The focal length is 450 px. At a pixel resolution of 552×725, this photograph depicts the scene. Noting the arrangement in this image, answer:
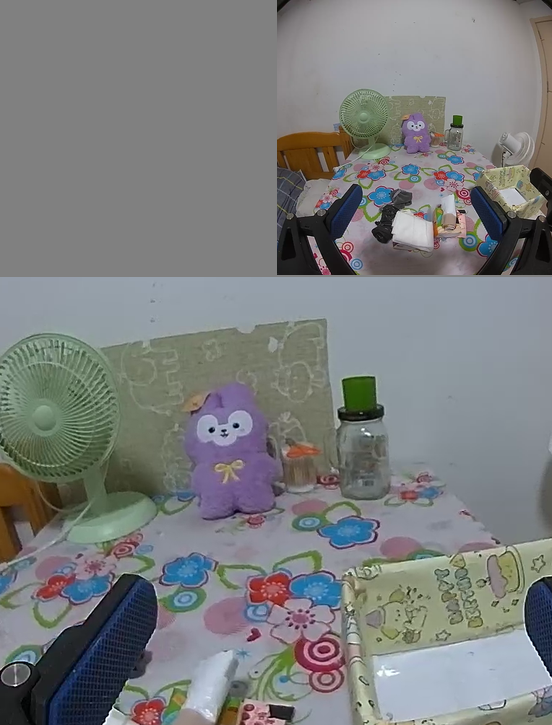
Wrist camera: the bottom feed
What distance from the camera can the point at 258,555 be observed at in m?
0.57

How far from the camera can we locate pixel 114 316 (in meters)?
0.71

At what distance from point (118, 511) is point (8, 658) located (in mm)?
348

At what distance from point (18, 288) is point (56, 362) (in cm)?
32.7

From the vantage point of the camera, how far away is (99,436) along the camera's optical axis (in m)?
0.59

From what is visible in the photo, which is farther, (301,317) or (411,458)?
(411,458)

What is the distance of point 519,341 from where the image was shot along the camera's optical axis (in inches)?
28.38

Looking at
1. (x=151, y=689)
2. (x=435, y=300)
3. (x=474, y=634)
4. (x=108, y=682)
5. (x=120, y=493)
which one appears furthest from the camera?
(x=120, y=493)

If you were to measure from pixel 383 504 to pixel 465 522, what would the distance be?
0.14 metres

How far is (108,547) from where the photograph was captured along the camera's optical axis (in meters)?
0.64

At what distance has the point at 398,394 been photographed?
76.7 centimetres

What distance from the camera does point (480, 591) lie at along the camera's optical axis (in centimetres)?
32.5

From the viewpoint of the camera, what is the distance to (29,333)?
717 millimetres

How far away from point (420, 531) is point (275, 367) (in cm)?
38.3

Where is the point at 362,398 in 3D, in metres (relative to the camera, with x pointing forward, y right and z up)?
(0.638, 0.125, 0.151)

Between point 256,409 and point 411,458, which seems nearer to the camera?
point 256,409

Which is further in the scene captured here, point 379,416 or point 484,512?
point 484,512

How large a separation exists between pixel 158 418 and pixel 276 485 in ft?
0.81

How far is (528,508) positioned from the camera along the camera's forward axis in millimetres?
858

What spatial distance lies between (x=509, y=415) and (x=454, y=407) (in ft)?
0.41

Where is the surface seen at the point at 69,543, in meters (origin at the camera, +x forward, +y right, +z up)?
(0.665, -0.335, -0.075)

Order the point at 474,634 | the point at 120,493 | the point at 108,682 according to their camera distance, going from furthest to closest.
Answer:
the point at 120,493 > the point at 474,634 > the point at 108,682

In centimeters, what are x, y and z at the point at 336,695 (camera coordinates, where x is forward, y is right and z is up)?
(33.8, 4.5, -16.0)
